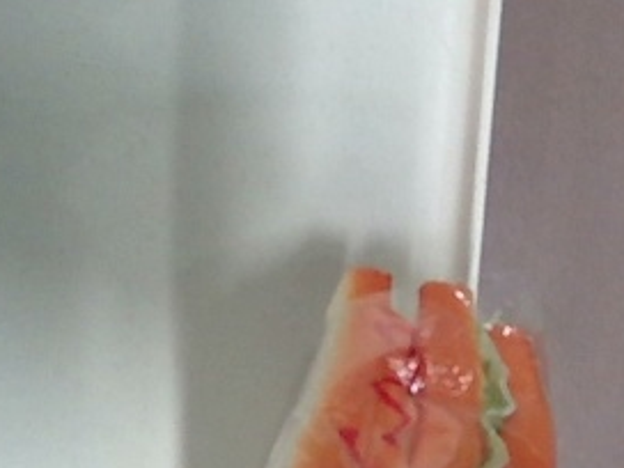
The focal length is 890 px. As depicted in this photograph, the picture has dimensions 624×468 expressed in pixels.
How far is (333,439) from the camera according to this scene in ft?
0.427

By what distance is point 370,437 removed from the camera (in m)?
0.130

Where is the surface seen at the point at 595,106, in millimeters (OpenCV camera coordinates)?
(79, -36, 244)

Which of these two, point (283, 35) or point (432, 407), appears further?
point (283, 35)

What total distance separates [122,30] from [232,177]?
4.5cm

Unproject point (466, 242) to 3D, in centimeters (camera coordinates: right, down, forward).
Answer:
(4.3, 0.2, 24.6)

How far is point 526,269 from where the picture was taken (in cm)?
24.7

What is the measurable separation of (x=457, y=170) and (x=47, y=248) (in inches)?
4.33

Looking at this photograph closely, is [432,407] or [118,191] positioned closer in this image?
[432,407]

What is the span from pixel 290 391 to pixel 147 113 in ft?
0.271

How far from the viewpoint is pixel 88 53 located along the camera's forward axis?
24.0cm

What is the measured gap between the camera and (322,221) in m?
0.244

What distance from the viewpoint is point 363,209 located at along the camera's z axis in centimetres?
24.4

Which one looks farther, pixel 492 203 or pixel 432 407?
pixel 492 203

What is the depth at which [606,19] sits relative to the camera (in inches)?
9.53

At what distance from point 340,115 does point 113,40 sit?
0.060m

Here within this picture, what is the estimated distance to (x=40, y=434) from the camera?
0.248 meters

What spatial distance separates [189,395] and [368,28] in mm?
110

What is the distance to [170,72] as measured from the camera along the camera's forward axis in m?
0.241

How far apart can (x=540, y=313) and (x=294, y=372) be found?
0.236 ft

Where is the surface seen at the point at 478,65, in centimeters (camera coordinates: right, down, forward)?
(4.5, -4.6, 24.2)
